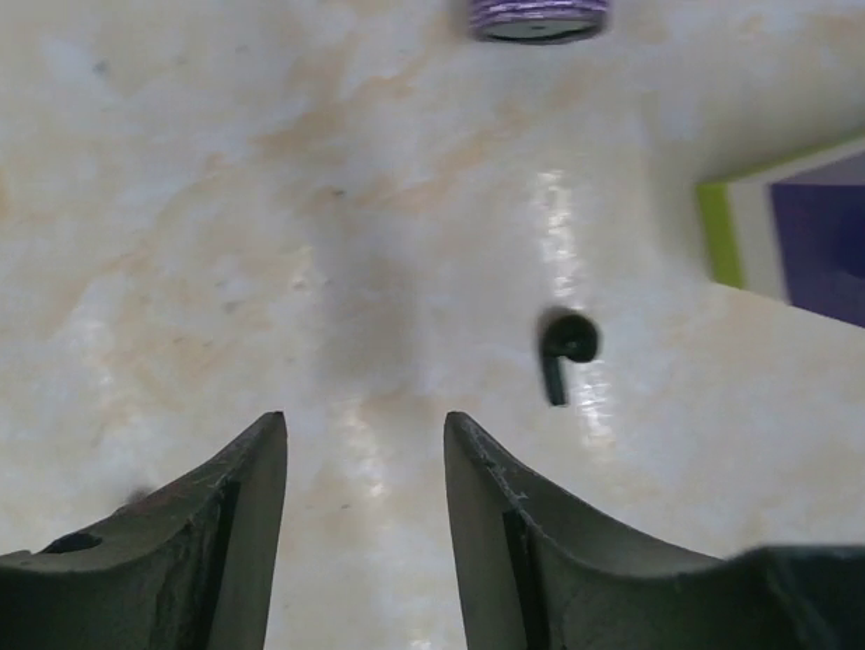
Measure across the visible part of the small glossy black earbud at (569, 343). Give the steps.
Physical size ~ 2.6 cm
Edges: (544, 383), (586, 317)
Size in pixels = sqrt((586 - 544)**2 + (383 - 317)**2) = 78 px
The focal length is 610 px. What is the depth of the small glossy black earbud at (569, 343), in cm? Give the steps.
Depth = focal length * physical size / size in pixels = 610 * 2.6 / 78 = 20.3 cm
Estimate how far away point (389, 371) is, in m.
0.205
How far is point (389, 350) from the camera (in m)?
0.203
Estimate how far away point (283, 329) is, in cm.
20.4
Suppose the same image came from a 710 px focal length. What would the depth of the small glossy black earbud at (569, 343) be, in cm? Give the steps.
Depth = focal length * physical size / size in pixels = 710 * 2.6 / 78 = 23.7 cm
